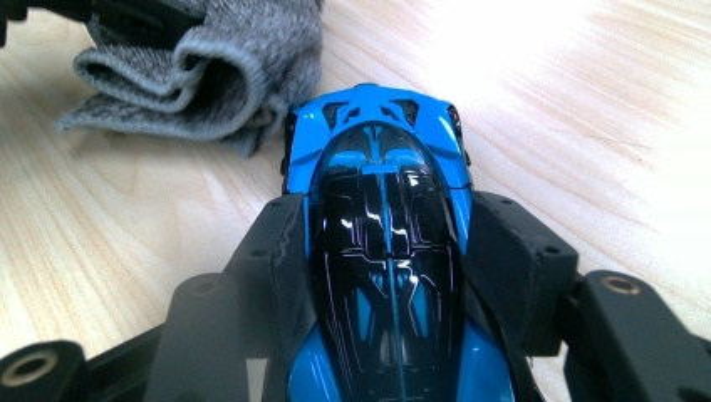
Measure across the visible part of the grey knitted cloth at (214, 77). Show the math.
True size ≈ 9.8 cm
Edge pixels: (81, 77), (319, 77)
Apparent size = 319 − 81 = 238 px
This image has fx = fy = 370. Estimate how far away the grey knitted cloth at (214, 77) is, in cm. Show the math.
Distance = focal length × true size / apparent size = 370 × 9.8 / 238 = 15.2 cm
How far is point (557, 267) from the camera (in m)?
0.066
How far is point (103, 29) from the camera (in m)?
0.147
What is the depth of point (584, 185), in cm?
14.7
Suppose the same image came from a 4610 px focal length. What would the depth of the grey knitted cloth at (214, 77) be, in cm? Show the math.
Distance = focal length × true size / apparent size = 4610 × 9.8 / 238 = 189.8 cm
